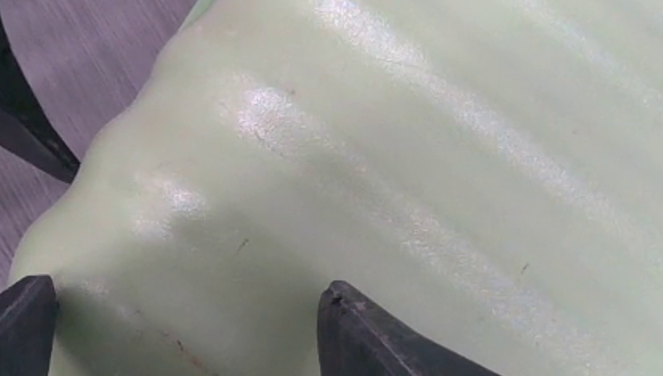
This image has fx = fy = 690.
How far does pixel (x=233, y=105) sit from pixel (x=112, y=185), in mm?
Answer:
34
How far is pixel (x=112, y=185) from me, looking through this camera, in mm?
Answer:
155
What distance separates pixel (x=56, y=236) from the camera, in mm?
Answer:
153
Is the separation between pixel (x=531, y=244) and the camera under 200 millimeters?
Answer:
Yes
For pixel (x=126, y=354) and pixel (x=490, y=24), whose distance to the camera is larger?
Answer:
pixel (x=490, y=24)
How far does pixel (x=233, y=105) lie from the point of view of this shot, in mm?
Answer:
161
